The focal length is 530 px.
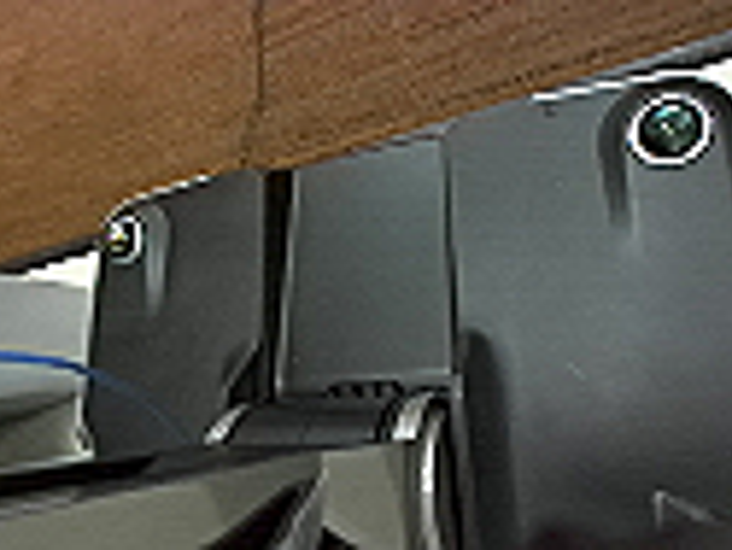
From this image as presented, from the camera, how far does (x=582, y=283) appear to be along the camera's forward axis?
0.394 meters

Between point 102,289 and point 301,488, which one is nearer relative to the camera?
point 301,488

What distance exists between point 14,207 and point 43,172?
0.350 feet

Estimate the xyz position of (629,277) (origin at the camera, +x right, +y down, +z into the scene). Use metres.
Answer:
(0.198, 0.002, 0.383)

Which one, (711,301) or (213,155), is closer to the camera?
(711,301)

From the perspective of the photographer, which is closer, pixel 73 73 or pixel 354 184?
pixel 354 184

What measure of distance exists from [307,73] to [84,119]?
0.506m

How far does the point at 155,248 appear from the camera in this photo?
58.4 cm

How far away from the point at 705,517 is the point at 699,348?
0.378 ft

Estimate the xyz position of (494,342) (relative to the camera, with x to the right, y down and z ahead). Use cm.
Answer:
(10.0, 5.3, 40.6)

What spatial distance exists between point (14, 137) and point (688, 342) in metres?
1.285

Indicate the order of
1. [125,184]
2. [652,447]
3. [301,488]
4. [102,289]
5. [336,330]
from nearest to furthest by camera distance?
[301,488], [652,447], [336,330], [102,289], [125,184]

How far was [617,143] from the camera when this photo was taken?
0.397 metres

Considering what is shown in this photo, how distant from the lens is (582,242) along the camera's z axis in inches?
15.68

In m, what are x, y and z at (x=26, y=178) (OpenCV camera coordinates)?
(-0.684, -0.196, 1.132)

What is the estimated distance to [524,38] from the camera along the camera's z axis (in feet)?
2.290

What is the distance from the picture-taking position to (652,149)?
1.246 feet

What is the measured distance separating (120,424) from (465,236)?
0.400m

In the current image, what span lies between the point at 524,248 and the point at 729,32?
1.340 feet

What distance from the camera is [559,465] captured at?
374 millimetres

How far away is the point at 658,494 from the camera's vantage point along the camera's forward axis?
1.133 ft

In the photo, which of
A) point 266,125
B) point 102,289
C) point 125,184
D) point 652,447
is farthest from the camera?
point 125,184

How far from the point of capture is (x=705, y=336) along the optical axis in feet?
1.180
